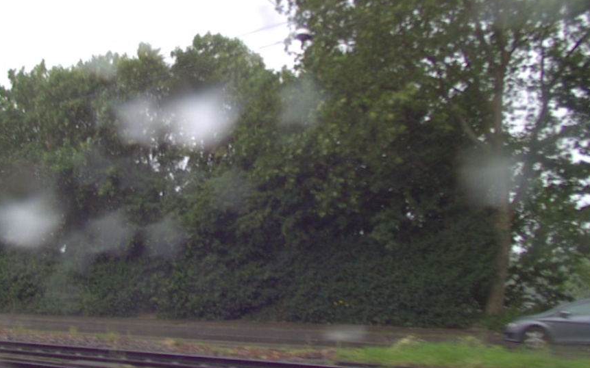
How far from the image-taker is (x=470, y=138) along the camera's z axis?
89.6 feet

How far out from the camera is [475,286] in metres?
26.4

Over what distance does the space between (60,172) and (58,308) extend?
7.55 metres

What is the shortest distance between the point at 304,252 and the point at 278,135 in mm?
5147

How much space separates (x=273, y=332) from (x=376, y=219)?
5715 mm

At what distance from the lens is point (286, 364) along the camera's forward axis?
12.7 m

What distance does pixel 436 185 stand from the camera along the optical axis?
27964 millimetres

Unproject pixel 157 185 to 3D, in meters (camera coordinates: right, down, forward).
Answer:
(-6.82, -0.04, 34.05)

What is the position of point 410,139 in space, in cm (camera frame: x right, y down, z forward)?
(420, -159, 2800)

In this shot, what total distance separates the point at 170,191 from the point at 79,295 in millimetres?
7584

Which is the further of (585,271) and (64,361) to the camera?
(585,271)

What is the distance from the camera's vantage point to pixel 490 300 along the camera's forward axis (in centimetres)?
3146

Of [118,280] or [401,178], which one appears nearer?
[401,178]

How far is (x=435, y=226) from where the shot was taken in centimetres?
2775

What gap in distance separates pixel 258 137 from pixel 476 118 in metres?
11.3

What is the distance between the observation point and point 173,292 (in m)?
32.3

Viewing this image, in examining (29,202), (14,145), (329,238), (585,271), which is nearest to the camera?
(329,238)

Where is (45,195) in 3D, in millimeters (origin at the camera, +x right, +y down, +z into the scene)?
(-13037, 438, 34554)

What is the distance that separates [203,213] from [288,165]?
4.99 metres

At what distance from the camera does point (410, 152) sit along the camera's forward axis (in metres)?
30.4

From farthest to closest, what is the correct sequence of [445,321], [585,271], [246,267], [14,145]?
[14,145]
[585,271]
[246,267]
[445,321]

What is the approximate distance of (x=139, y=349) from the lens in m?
15.1

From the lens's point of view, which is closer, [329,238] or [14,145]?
[329,238]
